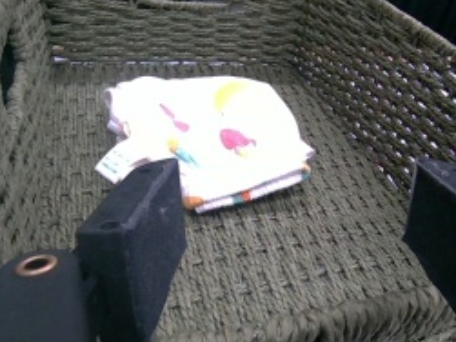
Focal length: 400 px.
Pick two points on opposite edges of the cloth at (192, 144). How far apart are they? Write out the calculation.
True size ≈ 13.4 cm
Edge pixels: (117, 144), (306, 144)
Size in pixels = 306 - 117 = 189 px
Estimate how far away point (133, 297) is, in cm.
7.5
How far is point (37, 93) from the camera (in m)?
0.268
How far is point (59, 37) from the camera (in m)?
0.357
